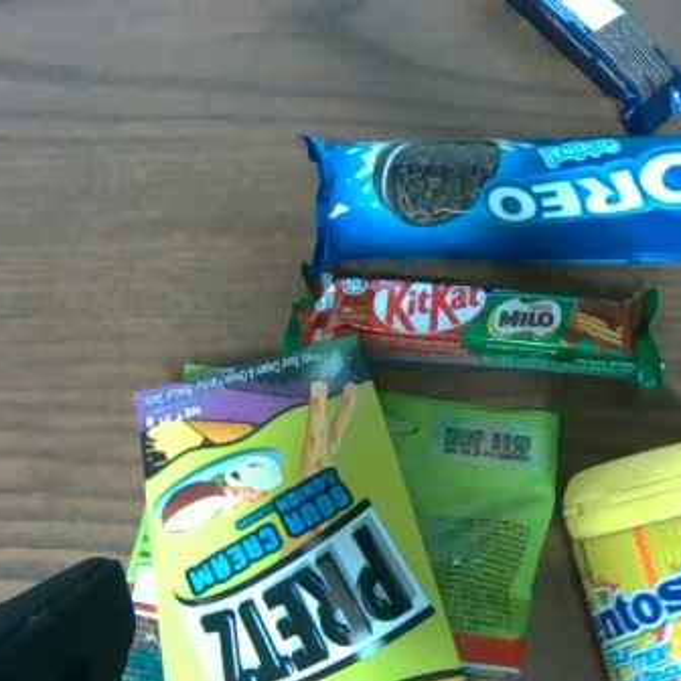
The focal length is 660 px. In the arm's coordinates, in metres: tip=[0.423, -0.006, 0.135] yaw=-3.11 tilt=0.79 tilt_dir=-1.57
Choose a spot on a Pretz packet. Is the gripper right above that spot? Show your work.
Pretz packet: pixel (307, 637)
Where the gripper would land: (413, 596)
Gap right in the image ≈ -0.030 m
Gap up in the image ≈ -0.011 m
Image right, in the arm's axes = (cos(yaw), sin(yaw)) = (cos(-3.11), sin(-3.11)) = (-1.000, -0.032)
Image up, in the arm's axes = (-sin(yaw), cos(yaw)) = (0.032, -1.000)
Move = gap right × image right + gap up × image up = -0.030 × (-1.000, -0.032) + (-0.011) × (0.032, -1.000) = (0.030, 0.012) m
Goal = tip + move = (0.423, -0.006) + (0.030, 0.012) = (0.453, 0.006) m
Length of the move = √(0.030² + 0.012²) = 0.032 m
Lined up (within 0.02 m)? 0.032 ≥ 0.02, so no
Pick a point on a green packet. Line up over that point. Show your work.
Green packet: pixel (477, 452)
Where the gripper would land: (413, 596)
Gap right in the image ≈ 0.023 m
Gap up in the image ≈ 0.050 m
Image right, in the arm's axes = (cos(yaw), sin(yaw)) = (cos(-3.11), sin(-3.11)) = (-1.000, -0.032)
Image up, in the arm's axes = (-sin(yaw), cos(yaw)) = (0.032, -1.000)
Move = gap right × image right + gap up × image up = 0.023 × (-1.000, -0.032) + 0.050 × (0.032, -1.000) = (-0.021, -0.051) m
Goal = tip + move = (0.423, -0.006) + (-0.021, -0.051) = (0.402, -0.057) m
Length of the move = √((-0.021)² + (-0.051)²) = 0.055 m
Lined up before moving (within 0.02 m)? 0.055 ≥ 0.02, so no
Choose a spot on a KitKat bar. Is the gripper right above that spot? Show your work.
KitKat bar: pixel (418, 321)
Where the gripper would land: (413, 596)
Gap right in the image ≈ 0.000 m
Gap up in the image ≈ 0.095 m
Image right, in the arm's axes = (cos(yaw), sin(yaw)) = (cos(-3.11), sin(-3.11)) = (-1.000, -0.032)
Image up, in the arm's axes = (-sin(yaw), cos(yaw)) = (0.032, -1.000)
Move = gap right × image right + gap up × image up = 0.000 × (-1.000, -0.032) + 0.095 × (0.032, -1.000) = (0.003, -0.095) m
Goal = tip + move = (0.423, -0.006) + (0.003, -0.095) = (0.426, -0.101) m
Length of the move = √(0.003² + (-0.095)²) = 0.095 m
Lined up (within 0.02 m)? 0.095 ≥ 0.02, so no
